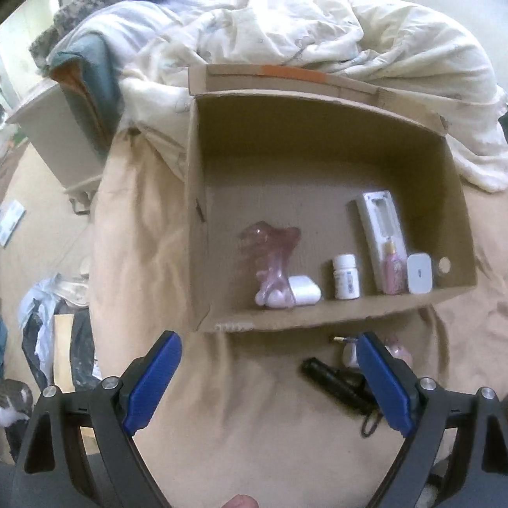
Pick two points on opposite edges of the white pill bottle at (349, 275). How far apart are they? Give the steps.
Actual span ≈ 2.7 cm
Endpoints: (333, 277), (358, 275)
Span in the image = sqrt((358 - 333)^2 + (277 - 275)^2) = 25 px
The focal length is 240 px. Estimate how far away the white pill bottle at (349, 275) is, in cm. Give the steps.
Distance = focal length * actual span / span in the image = 240 * 2.7 / 25 = 25.9 cm
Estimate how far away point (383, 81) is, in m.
0.32
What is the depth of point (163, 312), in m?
0.23
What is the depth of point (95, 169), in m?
0.64
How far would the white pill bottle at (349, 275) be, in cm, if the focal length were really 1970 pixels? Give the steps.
Distance = focal length * actual span / span in the image = 1970 * 2.7 / 25 = 212.8 cm
